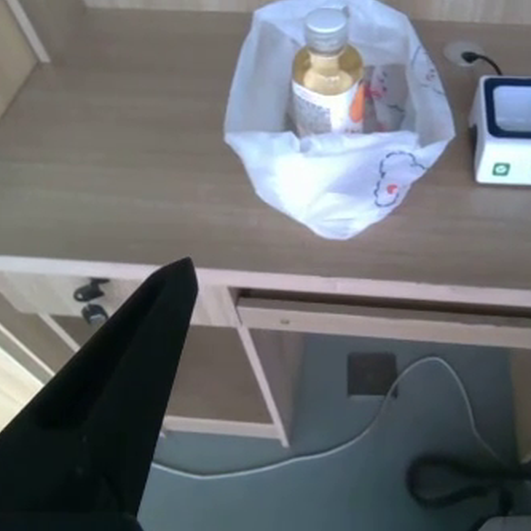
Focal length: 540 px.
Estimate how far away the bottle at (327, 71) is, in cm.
51.6
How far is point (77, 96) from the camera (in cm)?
69.8
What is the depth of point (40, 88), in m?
0.71
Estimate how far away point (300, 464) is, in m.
1.14
